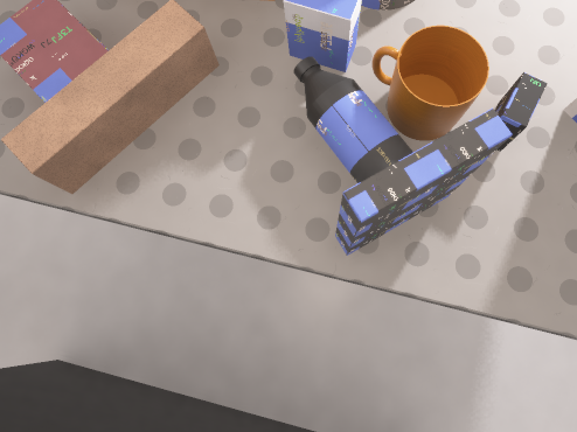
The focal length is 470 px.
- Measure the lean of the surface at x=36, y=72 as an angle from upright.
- 90°.
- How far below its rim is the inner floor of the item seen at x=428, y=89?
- 10 cm.
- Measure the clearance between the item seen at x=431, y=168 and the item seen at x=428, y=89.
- 5 cm.
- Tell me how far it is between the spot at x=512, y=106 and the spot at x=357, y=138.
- 17 cm.
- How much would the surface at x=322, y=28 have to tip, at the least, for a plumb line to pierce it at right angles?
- 90°.
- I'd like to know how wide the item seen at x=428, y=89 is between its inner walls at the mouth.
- 9 cm.
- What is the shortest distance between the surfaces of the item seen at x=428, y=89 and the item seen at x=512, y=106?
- 3 cm.
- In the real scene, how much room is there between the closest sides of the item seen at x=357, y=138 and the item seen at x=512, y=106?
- 9 cm.
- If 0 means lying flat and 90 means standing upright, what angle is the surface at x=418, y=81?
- 2°.
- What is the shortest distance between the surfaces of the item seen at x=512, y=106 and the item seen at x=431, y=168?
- 7 cm.
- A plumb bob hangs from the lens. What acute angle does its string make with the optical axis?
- 13°.
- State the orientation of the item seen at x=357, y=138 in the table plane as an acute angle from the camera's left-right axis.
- 55°.
